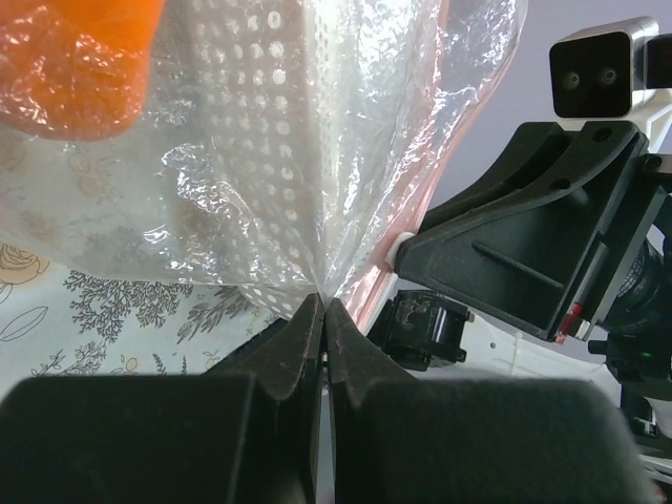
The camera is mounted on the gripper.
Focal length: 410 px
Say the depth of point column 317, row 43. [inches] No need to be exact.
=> Maybe 7 inches.
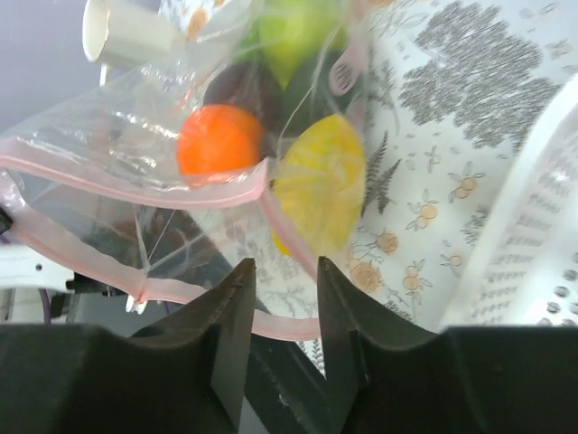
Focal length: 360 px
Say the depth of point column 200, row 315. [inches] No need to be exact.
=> Maybe 3 inches.
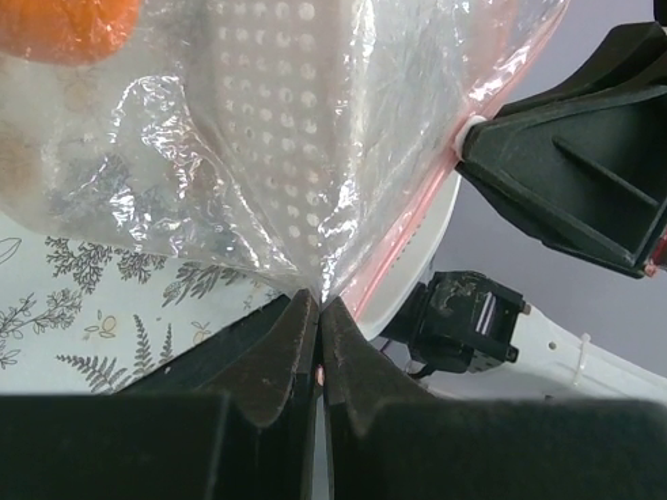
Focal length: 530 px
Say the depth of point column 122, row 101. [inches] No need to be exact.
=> Maybe 8 inches.
